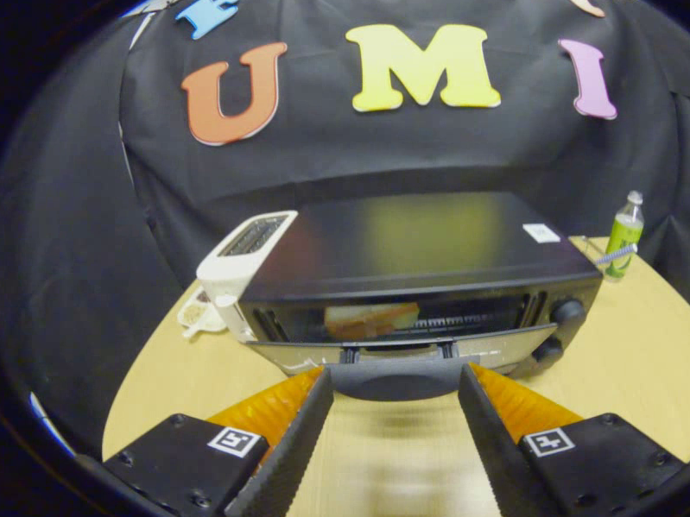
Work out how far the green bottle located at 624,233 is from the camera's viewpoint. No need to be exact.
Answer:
30 centimetres.
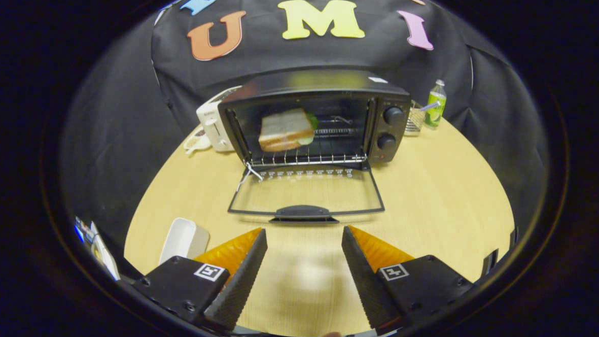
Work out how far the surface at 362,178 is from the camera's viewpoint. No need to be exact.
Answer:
32 centimetres.
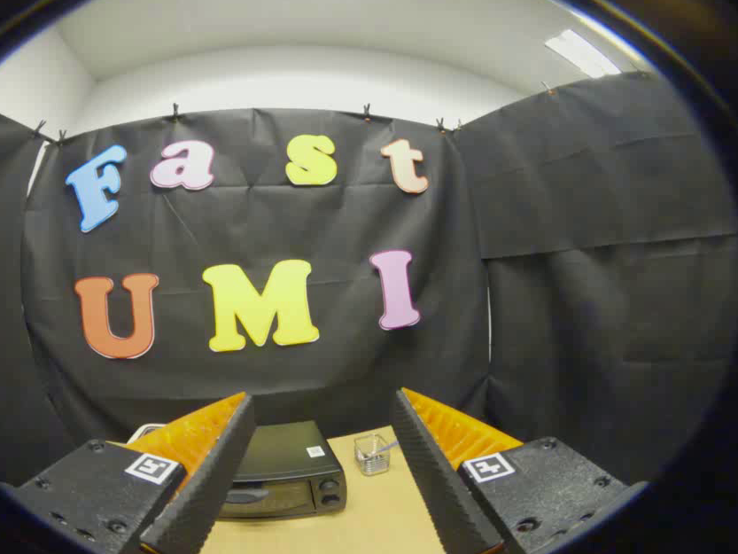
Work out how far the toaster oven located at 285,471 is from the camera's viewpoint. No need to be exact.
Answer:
40 centimetres.
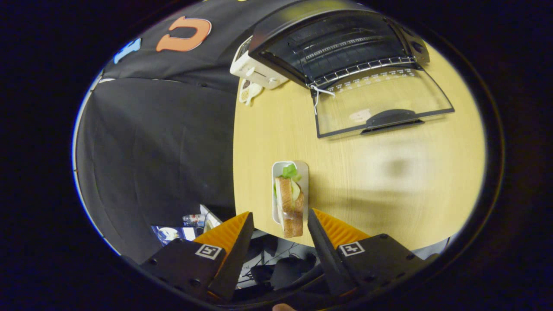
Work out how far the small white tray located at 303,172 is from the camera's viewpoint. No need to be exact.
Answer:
28 centimetres.
